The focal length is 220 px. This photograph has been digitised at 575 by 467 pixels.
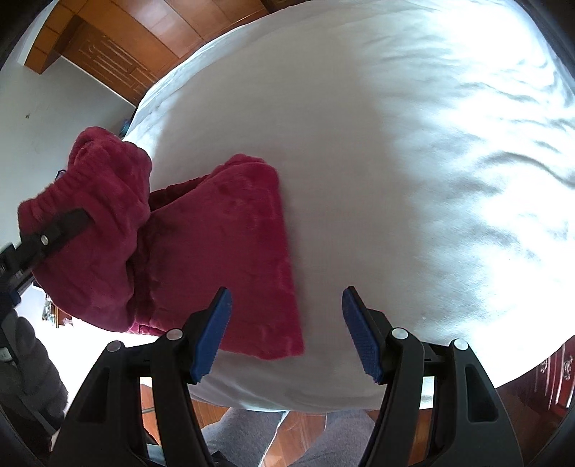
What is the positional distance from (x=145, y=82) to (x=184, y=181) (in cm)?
361.1

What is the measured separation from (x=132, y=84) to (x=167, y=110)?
3465mm

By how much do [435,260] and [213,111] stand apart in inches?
17.32

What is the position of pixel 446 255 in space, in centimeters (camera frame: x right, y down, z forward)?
(16.6, 1.9, 18.5)

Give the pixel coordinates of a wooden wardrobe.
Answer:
(107,54)

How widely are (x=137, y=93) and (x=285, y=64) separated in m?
3.795

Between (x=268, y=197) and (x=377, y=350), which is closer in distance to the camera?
(x=377, y=350)

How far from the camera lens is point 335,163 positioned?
0.835 feet

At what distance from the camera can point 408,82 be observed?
0.229 m

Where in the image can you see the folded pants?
[222,251]

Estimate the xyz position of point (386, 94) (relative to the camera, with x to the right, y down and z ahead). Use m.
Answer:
(0.142, -0.200, 0.241)

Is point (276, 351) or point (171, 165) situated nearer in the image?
point (276, 351)

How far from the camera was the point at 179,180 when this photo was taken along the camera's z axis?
1.216 ft

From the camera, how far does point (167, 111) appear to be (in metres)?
0.461

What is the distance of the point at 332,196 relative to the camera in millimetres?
247

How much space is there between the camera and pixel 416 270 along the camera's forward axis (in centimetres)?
19.5

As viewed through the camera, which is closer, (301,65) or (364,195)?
(364,195)

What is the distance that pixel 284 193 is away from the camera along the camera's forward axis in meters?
0.272

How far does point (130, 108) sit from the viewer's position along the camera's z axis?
256.2 centimetres
